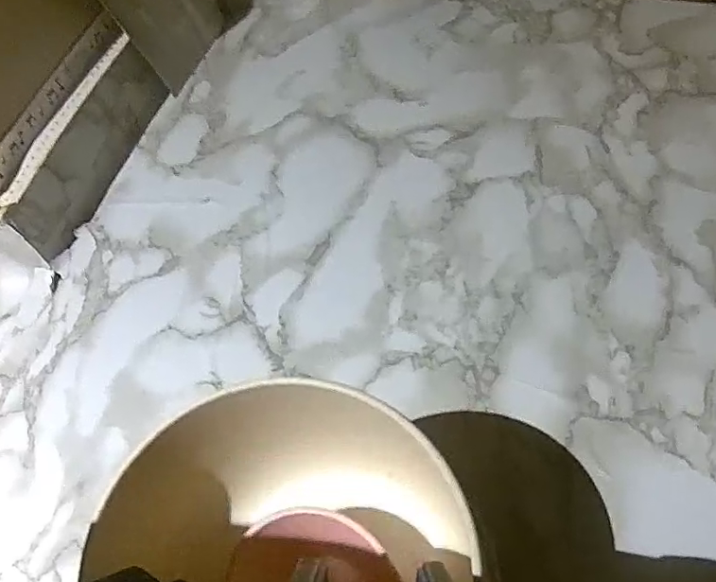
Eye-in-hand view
From the lens, point (187, 545) is about 18.2 centimeters away.
Of point (381, 509) and point (454, 179), the more remote from the camera is point (454, 179).
The camera is separated from point (66, 97) by 41.0 centimeters.
The photo places point (215, 500) at a depth of 18.7 centimeters.
